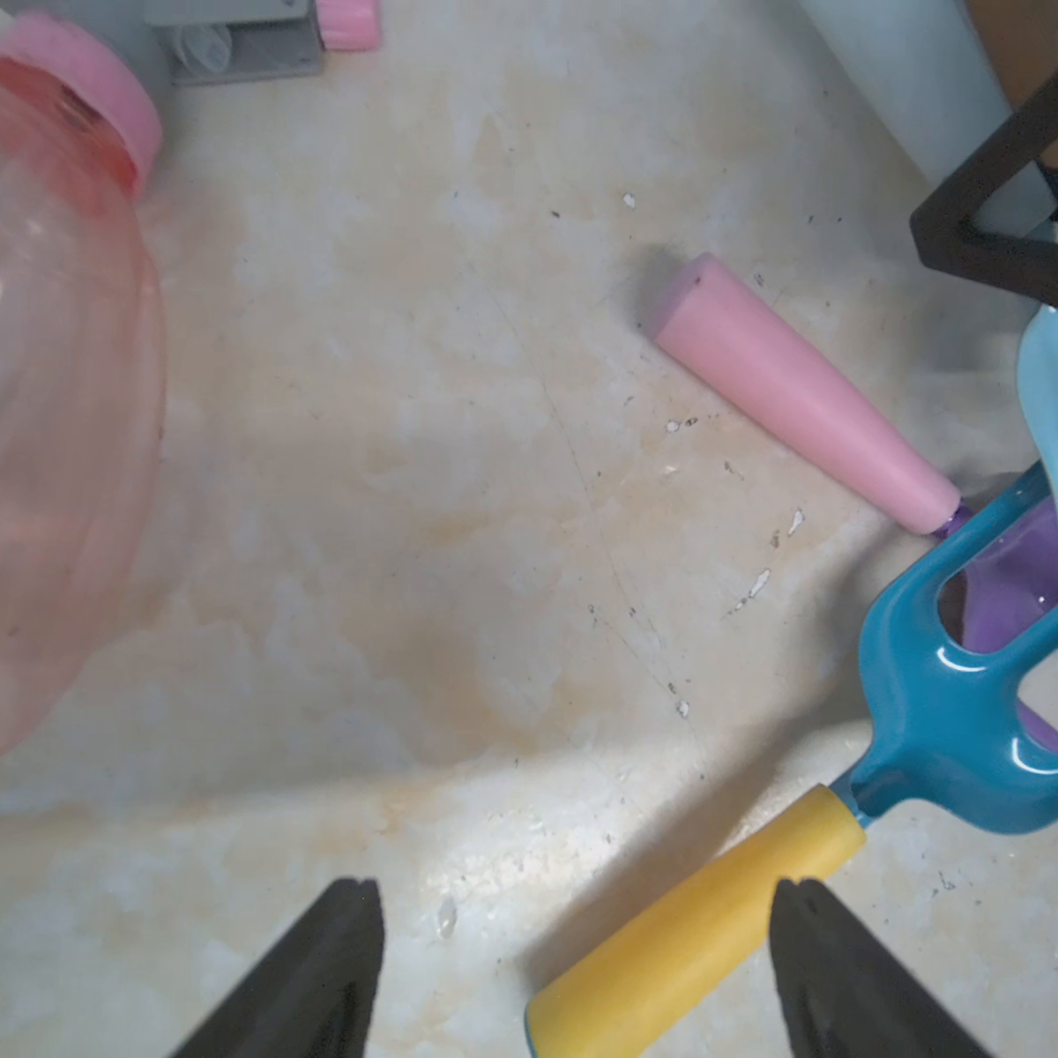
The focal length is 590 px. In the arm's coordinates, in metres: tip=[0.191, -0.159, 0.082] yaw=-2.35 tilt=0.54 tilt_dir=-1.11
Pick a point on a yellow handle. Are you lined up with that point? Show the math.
Yellow handle: pixel (629, 989)
Spot straight below the gripper: (510, 764)
Offset right in the picture ≈ 0.028 m
Offset up in the picture ≈ -0.048 m
Picture right, in the arm's axes = (cos(yaw), sin(yaw)) = (cos(-2.35), sin(-2.35)) = (-0.703, -0.711)
Picture up, in the arm's axes = (-sin(yaw), cos(yaw)) = (0.711, -0.703)
Move = offset right × picture right + offset up × picture up = 0.028 × (-0.703, -0.711) + (-0.048) × (0.711, -0.703) = (-0.054, 0.014) m
New position = tip + move = (0.191, -0.159) + (-0.054, 0.014) = (0.137, -0.145) m
Length of the move = √((-0.054)² + 0.014²) = 0.056 m
Lined up (within 0.02 m)? 0.056 ≥ 0.02, so no
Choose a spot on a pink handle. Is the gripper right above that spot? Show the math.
Pink handle: pixel (718, 328)
Spot straight below the gripper: (510, 764)
Offset right in the picture ≈ 0.054 m
Offset up in the picture ≈ 0.111 m
Picture right, in the arm's axes = (cos(yaw), sin(yaw)) = (cos(-2.35), sin(-2.35)) = (-0.703, -0.711)
Picture up, in the arm's axes = (-sin(yaw), cos(yaw)) = (0.711, -0.703)
Move = offset right × picture right + offset up × picture up = 0.054 × (-0.703, -0.711) + 0.111 × (0.711, -0.703) = (0.041, -0.116) m
New position = tip + move = (0.191, -0.159) + (0.041, -0.116) = (0.232, -0.275) m
Length of the move = √(0.041² + (-0.116)²) = 0.123 m
Lined up (within 0.02 m)? 0.123 ≥ 0.02, so no
